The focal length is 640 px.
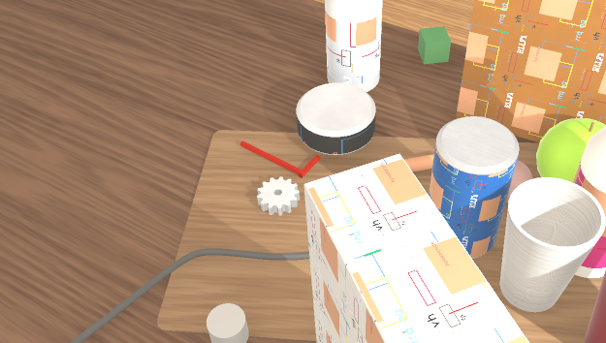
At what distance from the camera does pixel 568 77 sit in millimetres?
609

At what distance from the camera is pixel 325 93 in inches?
27.51

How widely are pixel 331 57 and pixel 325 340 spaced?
35.9 centimetres

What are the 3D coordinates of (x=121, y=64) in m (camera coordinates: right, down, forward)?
(-0.228, -0.135, 0.816)

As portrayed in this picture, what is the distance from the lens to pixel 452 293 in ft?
1.07

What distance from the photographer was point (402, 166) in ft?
1.27

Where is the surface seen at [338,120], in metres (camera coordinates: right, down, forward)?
(0.037, -0.053, 0.668)

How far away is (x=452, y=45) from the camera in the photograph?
0.81 m

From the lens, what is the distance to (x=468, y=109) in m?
0.69

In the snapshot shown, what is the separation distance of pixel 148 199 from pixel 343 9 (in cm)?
28.1

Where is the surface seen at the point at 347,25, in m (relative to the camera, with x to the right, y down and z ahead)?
(0.048, -0.155, 0.684)

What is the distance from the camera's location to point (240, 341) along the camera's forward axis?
531mm

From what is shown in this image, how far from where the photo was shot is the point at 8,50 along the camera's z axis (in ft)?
2.78

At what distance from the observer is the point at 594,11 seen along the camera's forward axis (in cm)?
55.2

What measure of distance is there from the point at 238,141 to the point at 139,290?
20.3 centimetres
